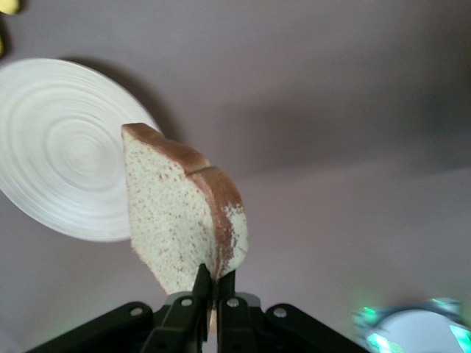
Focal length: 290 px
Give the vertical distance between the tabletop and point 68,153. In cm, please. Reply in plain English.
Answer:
Point 68,153 is 1.6 centimeters above the tabletop.
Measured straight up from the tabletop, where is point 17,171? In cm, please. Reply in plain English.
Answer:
Point 17,171 is 2.9 centimeters above the tabletop.
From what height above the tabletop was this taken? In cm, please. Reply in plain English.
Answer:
The lens's height over the tabletop is 41.5 centimeters.
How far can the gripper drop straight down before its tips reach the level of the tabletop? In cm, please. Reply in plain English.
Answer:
To bring its tips level with the tabletop, the hand must descend 29.8 centimeters.
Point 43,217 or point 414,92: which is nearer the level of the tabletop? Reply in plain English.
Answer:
Of point 43,217 and point 414,92, point 414,92 is lower.
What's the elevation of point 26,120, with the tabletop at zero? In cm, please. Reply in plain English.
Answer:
Relative to the tabletop, the height of point 26,120 is 2.7 centimeters.
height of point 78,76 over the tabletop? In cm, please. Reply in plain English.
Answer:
Point 78,76 is 3.9 centimeters above the tabletop.
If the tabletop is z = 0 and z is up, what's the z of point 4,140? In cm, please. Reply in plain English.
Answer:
Relative to the tabletop, the height of point 4,140 is 3.0 centimeters.
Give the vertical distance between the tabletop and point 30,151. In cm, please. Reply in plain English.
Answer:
Measured up from the tabletop, point 30,151 is at 2.4 centimeters.
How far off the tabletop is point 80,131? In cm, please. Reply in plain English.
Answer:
Relative to the tabletop, the height of point 80,131 is 1.8 centimeters.
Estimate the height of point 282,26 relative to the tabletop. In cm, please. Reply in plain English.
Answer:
Relative to the tabletop, the height of point 282,26 is 0.0 centimeters.
